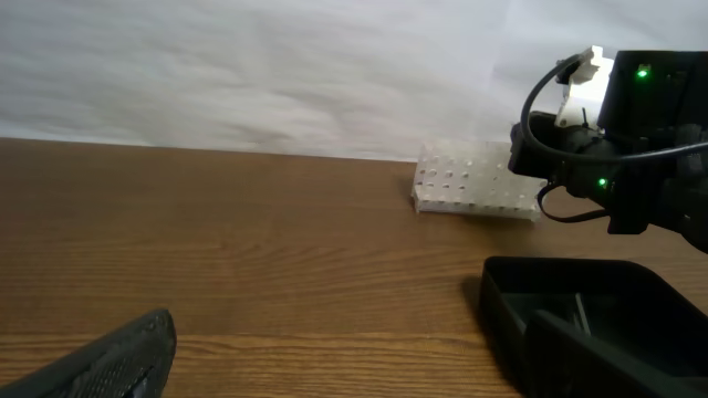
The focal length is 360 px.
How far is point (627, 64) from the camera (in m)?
0.27
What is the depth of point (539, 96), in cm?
60.3
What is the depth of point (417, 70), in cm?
57.2
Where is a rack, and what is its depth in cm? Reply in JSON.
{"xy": [474, 186], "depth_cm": 48.7}
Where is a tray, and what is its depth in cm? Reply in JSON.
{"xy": [575, 304], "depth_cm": 36.2}
